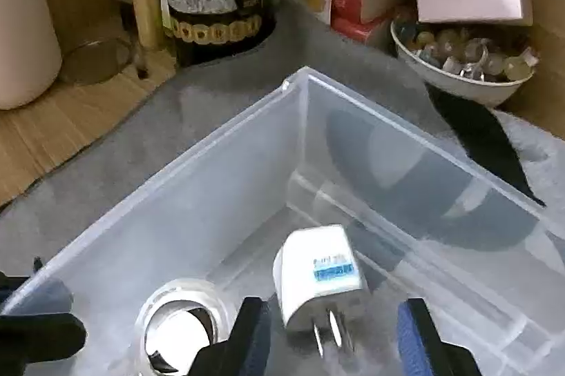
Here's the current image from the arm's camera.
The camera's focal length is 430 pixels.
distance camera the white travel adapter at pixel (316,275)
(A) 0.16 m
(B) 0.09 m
A
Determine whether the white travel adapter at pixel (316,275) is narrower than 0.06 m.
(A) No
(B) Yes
B
